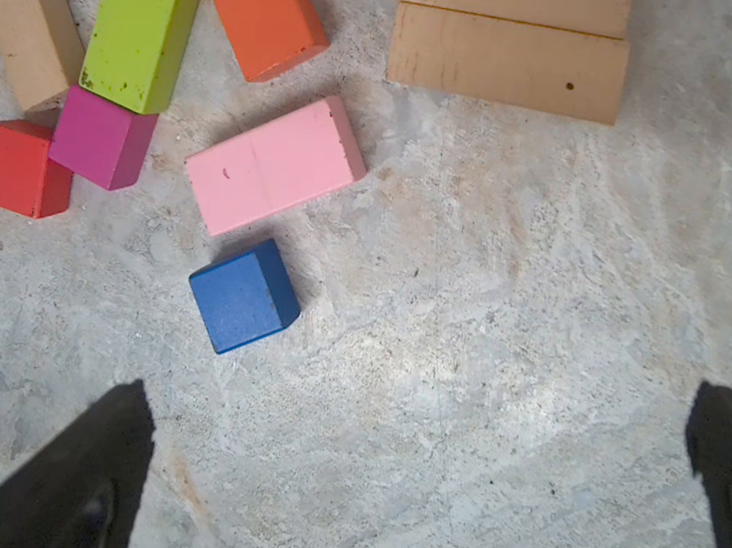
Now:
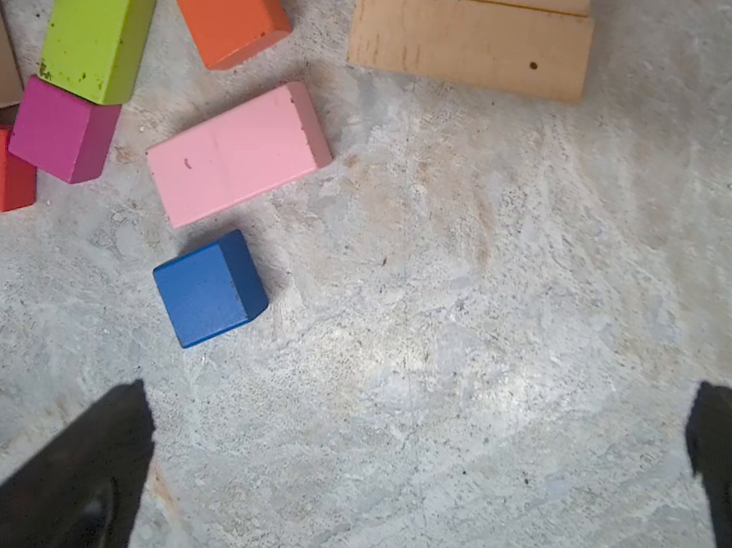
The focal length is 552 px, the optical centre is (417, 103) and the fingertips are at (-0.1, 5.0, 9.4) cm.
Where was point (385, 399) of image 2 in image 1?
[414, 408]
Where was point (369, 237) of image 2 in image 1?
[401, 248]
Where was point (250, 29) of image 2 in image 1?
[290, 44]
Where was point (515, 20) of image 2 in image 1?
[552, 41]
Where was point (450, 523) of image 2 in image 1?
[476, 532]
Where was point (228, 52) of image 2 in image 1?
[268, 65]
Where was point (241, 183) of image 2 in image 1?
[277, 194]
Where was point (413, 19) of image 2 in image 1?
[452, 37]
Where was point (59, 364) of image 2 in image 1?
[90, 367]
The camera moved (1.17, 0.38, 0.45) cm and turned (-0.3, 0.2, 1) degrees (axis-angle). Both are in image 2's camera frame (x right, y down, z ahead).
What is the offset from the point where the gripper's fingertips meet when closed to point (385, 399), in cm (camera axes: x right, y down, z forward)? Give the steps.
Same point in image 1: (414, 408)
Lens distortion: small
Corrected for the turn = (414, 408) rotated by (0.3, -0.2, -1) degrees = (417, 404)
Shift in x = 417 − 385 = 32 px
Pixels from centre = 417 − 417 = 0 px
Depth = (focal length × move right − pixels from centre × move ahead) / shift = (552 × 1.17 − 0 × 0.45) / 32 = (645.84 − 0) / 32 = 645.84 / 32 = 20.2 cm
Right of the camera ≈ -1.2 cm
Down from the camera ≈ 10.1 cm
From the fingertips = (right, down, depth) − fingertips = (-1.2, 10.1, 20.2) − (-0.1, 5.0, 9.4) = (-1.1, 5.1, 10.8) cm
Would the fingertips close on that exact spot? no
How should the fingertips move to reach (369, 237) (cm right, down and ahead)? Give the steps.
Same point in image 1: (401, 248)
Lens distortion: small
Corrected for the turn = (401, 248) rotated by (0.3, -0.2, -1) degrees = (402, 245)
Shift in x = 402 − 369 = 33 px
Pixels from centre = 402 − 417 = -15 px
Depth = (focal length × move right − pixels from centre × move ahead) / shift = (552 × 1.17 − (-15) × 0.45) / 33 = (645.84 − (-6.75)) / 33 = 652.59 / 33 = 19.8 cm
Right of the camera ≈ -1.7 cm
Down from the camera ≈ 4.5 cm
From the fingertips = (right, down, depth) − fingertips = (-1.7, 4.5, 19.8) − (-0.1, 5.0, 9.4) = (-1.6, -0.5, 10.4) cm
Would the fingertips close on that exact spot? no
